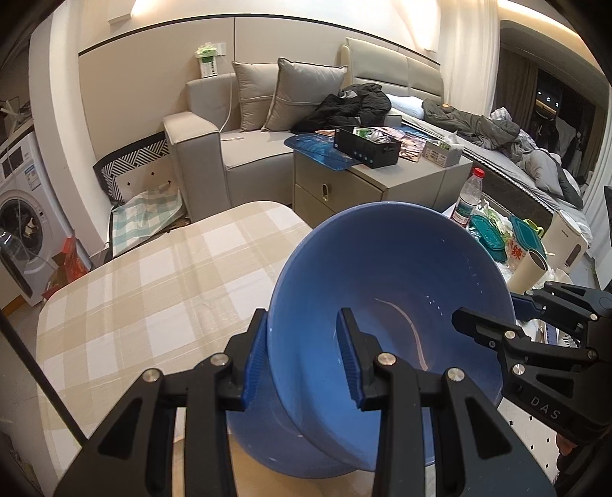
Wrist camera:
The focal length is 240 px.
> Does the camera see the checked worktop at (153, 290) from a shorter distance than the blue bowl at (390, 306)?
No.
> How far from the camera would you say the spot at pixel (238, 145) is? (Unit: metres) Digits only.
1.072
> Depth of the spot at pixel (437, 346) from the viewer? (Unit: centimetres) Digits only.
15.8
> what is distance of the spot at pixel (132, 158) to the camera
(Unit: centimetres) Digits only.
113.6
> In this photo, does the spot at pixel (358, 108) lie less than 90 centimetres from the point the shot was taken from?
No.
